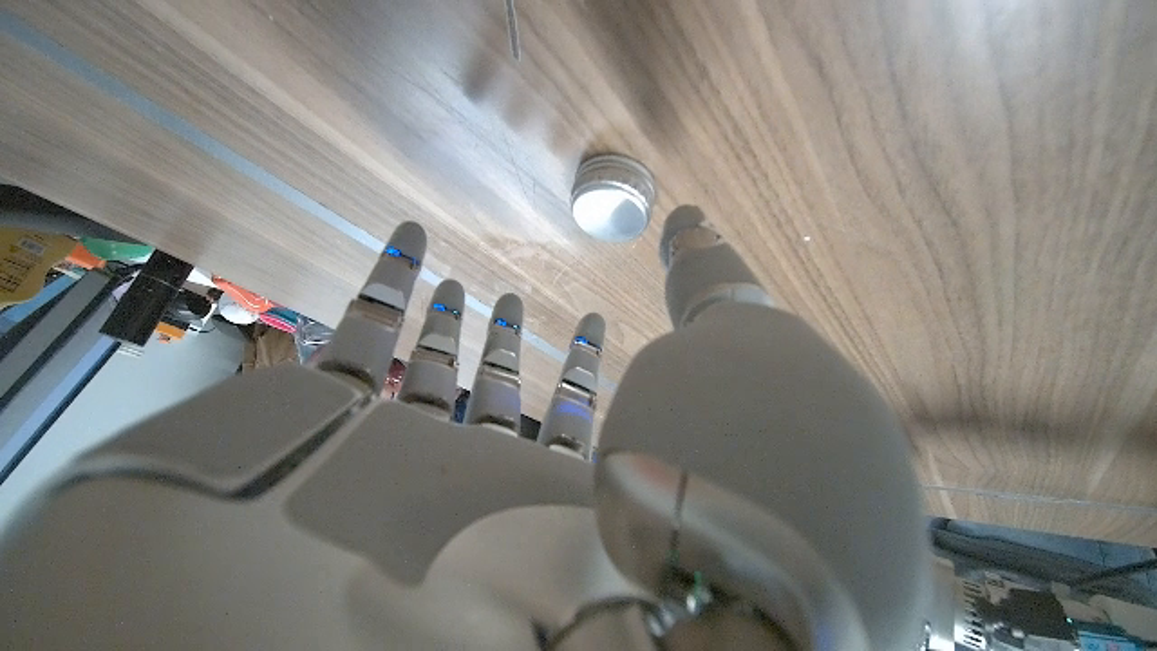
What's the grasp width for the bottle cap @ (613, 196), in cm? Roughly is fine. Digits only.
4
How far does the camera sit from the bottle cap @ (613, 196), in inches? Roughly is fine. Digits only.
7
